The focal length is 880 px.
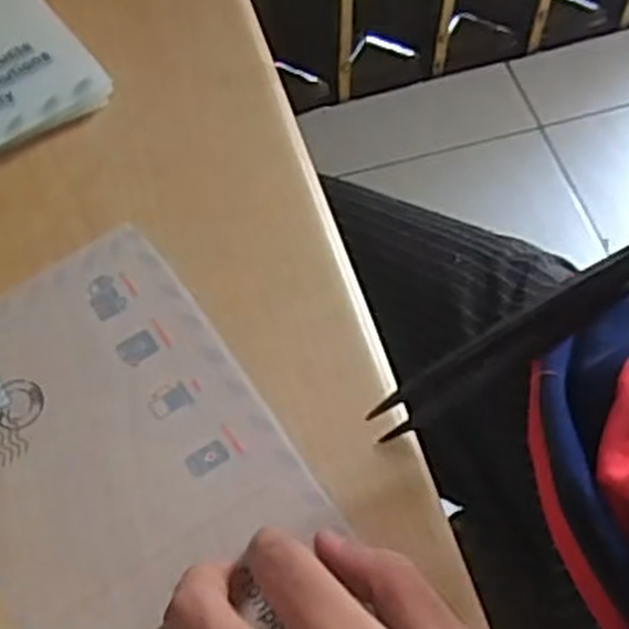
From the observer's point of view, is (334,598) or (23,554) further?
(23,554)

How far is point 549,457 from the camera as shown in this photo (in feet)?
1.486

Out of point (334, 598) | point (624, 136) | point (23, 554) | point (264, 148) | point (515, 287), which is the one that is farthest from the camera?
point (624, 136)

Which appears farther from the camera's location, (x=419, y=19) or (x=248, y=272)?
(x=419, y=19)

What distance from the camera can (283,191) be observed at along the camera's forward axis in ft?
1.157

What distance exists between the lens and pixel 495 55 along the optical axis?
1447 mm

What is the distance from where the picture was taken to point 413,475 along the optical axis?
29.6 cm

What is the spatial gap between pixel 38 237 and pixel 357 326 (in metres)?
0.130

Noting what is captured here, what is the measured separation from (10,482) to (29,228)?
0.105m

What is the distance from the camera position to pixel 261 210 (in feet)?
1.144

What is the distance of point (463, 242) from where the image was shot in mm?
580

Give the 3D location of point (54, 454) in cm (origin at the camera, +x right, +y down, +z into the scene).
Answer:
(-9.0, 4.9, 29.8)

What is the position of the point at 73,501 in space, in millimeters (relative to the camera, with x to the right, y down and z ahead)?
(-82, 63, 290)

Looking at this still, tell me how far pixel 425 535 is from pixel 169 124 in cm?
19.6

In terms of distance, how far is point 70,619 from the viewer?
27.2cm

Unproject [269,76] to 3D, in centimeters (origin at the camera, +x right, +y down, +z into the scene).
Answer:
(-2.0, -10.2, 38.4)

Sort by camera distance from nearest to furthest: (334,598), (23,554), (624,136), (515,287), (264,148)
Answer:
(334,598) < (23,554) < (264,148) < (515,287) < (624,136)

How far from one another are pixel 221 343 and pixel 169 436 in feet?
0.130

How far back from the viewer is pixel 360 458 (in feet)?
0.978

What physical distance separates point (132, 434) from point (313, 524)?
0.070 meters

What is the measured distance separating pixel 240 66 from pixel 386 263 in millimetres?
199

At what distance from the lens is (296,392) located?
1.016 ft
